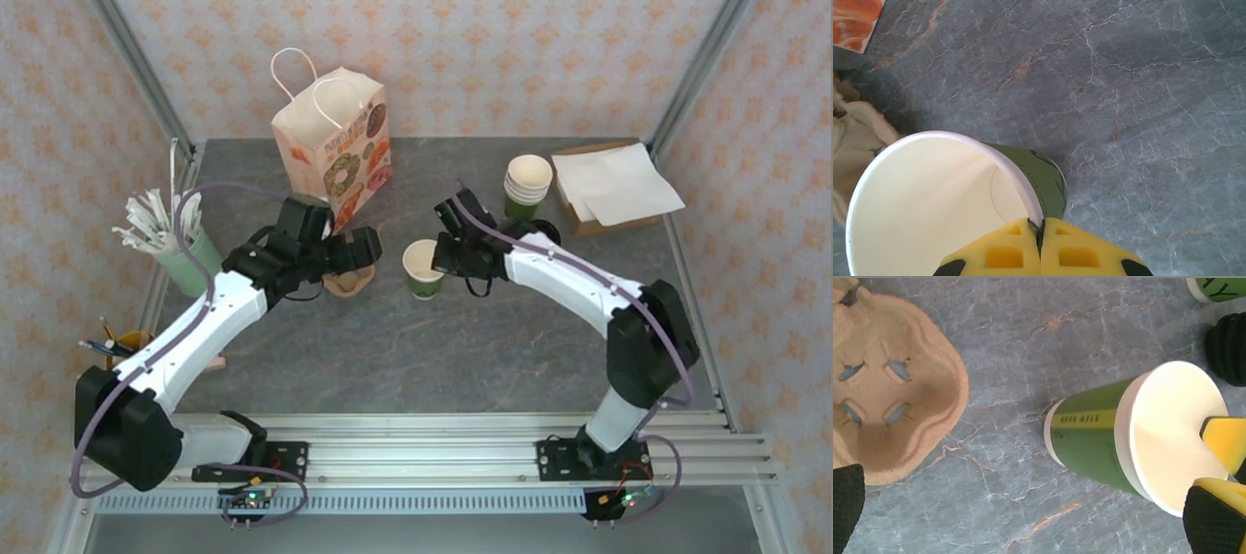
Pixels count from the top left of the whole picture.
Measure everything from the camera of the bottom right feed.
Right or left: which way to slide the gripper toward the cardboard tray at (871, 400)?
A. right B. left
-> B
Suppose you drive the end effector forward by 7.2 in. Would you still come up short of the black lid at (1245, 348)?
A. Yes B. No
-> A
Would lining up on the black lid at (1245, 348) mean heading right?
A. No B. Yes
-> B
